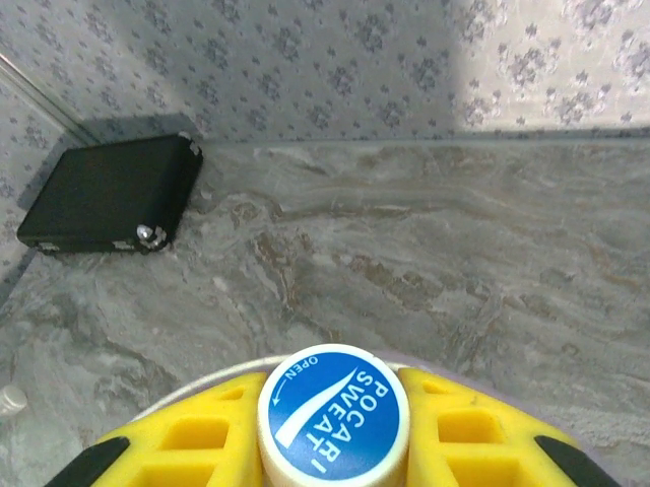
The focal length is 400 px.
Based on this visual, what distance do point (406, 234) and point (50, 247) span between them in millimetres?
606

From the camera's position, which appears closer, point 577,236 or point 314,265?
point 577,236

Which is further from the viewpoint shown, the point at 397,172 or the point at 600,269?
the point at 397,172

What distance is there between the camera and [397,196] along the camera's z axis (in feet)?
1.788

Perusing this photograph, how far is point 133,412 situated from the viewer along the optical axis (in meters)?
0.512

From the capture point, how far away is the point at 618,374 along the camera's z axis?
1.205ft

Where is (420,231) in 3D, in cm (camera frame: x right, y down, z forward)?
(12.1, -1.6, 50.7)

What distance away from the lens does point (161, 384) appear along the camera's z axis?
20.43 inches

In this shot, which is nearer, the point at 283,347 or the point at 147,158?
the point at 283,347

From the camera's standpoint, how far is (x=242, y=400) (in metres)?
0.077

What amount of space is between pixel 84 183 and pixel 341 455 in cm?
76.6

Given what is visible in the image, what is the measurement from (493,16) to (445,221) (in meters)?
0.231

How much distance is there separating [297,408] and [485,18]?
476 mm

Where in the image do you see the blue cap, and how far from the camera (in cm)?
(333,426), 6.8 cm

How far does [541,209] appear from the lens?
46.9cm

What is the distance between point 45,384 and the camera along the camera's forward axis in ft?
1.907

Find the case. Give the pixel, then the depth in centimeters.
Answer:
(112,193), 64.6 centimeters

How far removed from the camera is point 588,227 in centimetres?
44.1

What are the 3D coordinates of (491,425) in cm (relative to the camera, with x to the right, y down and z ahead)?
(2.8, 3.1, 6.7)
